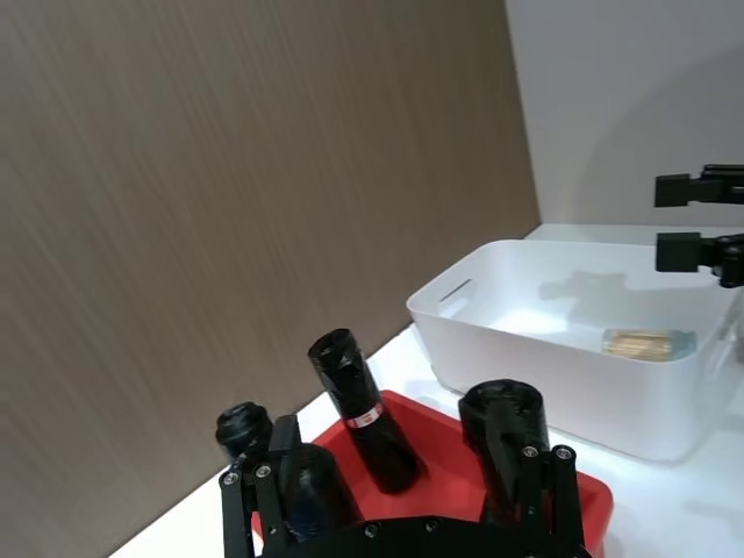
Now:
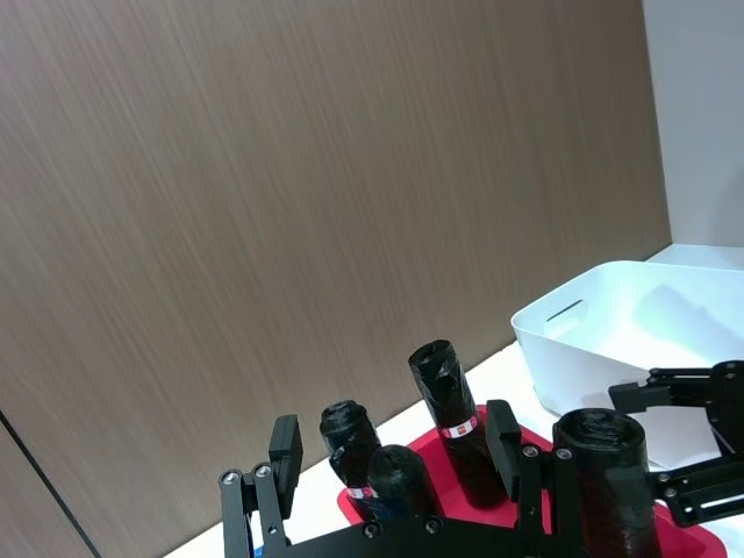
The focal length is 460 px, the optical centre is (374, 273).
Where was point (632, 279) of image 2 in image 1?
[515, 256]
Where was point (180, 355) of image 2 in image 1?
[37, 373]
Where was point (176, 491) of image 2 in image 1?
[40, 534]
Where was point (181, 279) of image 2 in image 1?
[32, 283]
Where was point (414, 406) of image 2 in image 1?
[317, 399]
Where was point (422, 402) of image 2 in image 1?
[325, 394]
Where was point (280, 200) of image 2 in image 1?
[153, 187]
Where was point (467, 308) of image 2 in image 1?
[363, 295]
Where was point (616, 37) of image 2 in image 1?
[488, 29]
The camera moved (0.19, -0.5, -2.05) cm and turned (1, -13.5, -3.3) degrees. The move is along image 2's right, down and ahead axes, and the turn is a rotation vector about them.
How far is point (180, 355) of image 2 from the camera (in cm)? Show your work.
Match in image 1: (37, 373)
Lens distortion: small
Without the rotation = (37, 373) rotated by (-1, 13.5, 3.3) degrees = (176, 354)
Shift in x = 176 - 180 = -4 px, too small to triangulate
Depth ~ 49.4 cm
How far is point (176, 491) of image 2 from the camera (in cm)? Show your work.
Match in image 1: (40, 534)
Lens distortion: small
Without the rotation = (40, 534) rotated by (-1, 13.5, 3.3) degrees = (169, 496)
Shift in x = 169 - 176 = -7 px, too small to triangulate
Depth ~ 50.8 cm
